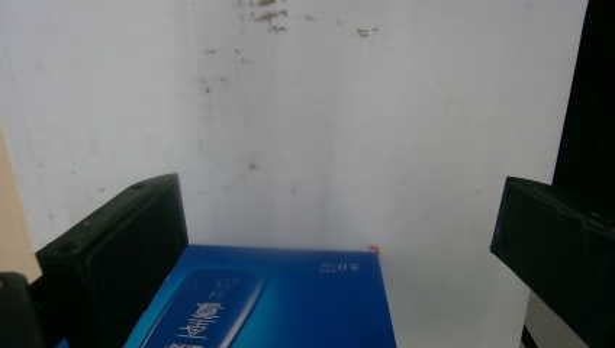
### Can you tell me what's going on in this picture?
A gripper's two dark fingers reach in from the left and right over a whitish surface marked with dark smudges and specks. Between them, at the bottom of the view, is a shiny blue box with pale printed writing. The fingers are spread apart.

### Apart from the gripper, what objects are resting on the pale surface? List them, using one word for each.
Box

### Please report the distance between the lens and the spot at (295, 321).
0.21 meters.

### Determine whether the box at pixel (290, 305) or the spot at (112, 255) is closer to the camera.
The spot at (112, 255).

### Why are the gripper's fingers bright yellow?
They're actually black.

